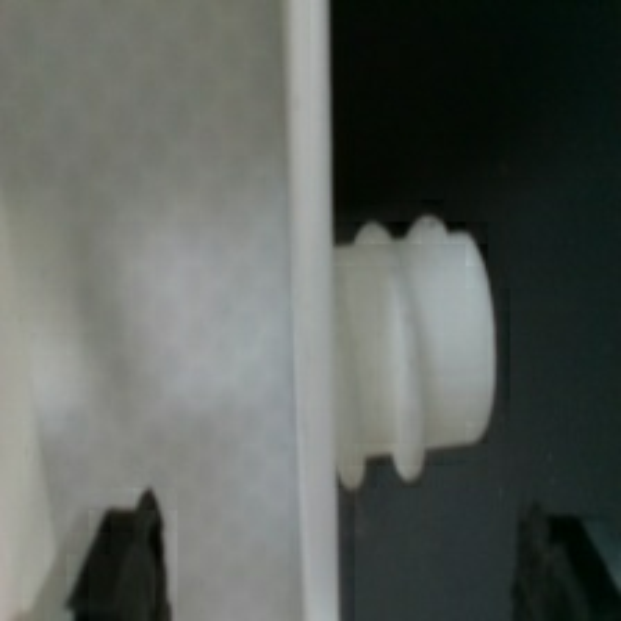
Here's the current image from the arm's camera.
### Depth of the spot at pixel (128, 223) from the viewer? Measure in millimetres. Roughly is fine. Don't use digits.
Ninety-three millimetres

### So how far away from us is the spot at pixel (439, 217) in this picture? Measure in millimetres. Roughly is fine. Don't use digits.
One hundred two millimetres

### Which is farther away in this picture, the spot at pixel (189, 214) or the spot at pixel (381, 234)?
The spot at pixel (189, 214)

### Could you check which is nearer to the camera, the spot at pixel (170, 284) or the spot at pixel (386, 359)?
The spot at pixel (386, 359)

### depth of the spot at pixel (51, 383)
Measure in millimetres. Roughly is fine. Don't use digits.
Ninety-eight millimetres

